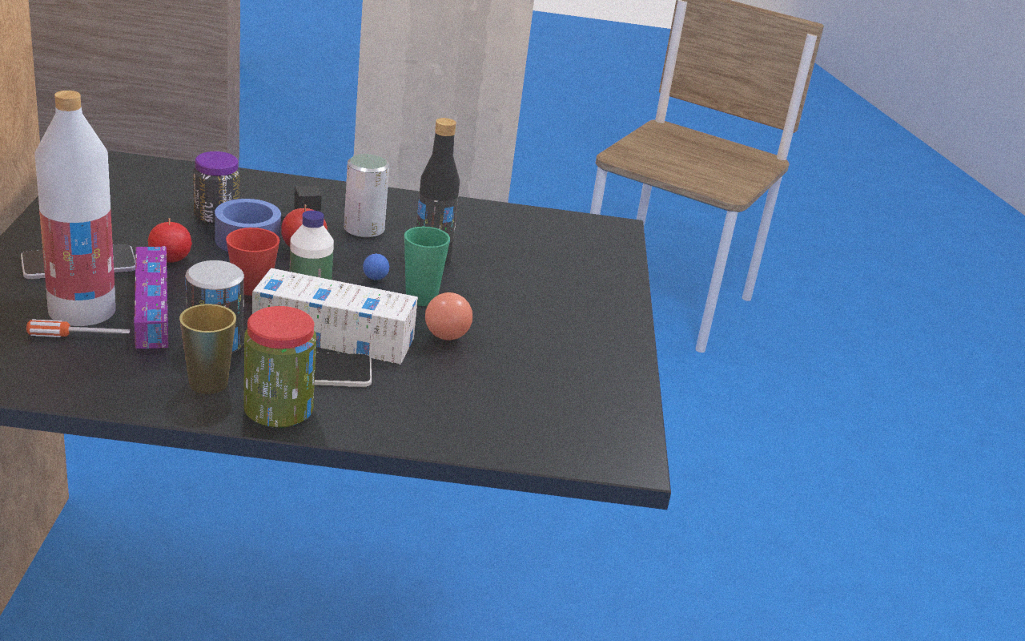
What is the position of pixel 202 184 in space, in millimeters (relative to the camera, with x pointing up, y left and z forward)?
(212, 484, 1896)

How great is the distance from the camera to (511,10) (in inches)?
134.04

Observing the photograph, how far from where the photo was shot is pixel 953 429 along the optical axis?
125.24 inches

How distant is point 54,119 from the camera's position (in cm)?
151.7

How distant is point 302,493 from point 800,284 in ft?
6.084

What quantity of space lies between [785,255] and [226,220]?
2502 mm

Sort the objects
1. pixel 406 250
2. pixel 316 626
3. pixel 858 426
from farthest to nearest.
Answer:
1. pixel 858 426
2. pixel 316 626
3. pixel 406 250

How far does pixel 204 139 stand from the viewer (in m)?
3.804

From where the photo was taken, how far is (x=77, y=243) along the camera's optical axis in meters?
1.571

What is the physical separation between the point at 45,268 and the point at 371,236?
1.719 feet

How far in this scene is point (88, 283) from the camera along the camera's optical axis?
160.6 centimetres

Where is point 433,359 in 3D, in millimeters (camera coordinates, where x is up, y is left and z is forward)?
(-53, 108, 1667)

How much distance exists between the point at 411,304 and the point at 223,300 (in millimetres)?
252

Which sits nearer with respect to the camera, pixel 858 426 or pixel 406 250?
pixel 406 250

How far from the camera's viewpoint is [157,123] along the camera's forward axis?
12.423 ft

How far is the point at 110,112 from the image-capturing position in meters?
3.775

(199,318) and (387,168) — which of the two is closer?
(199,318)
